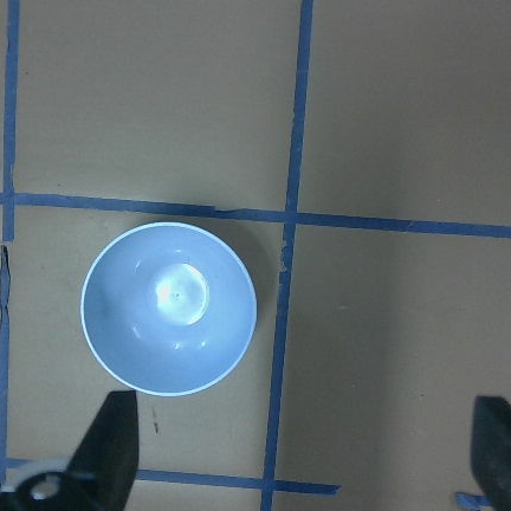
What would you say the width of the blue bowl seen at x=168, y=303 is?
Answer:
Around 14 centimetres.
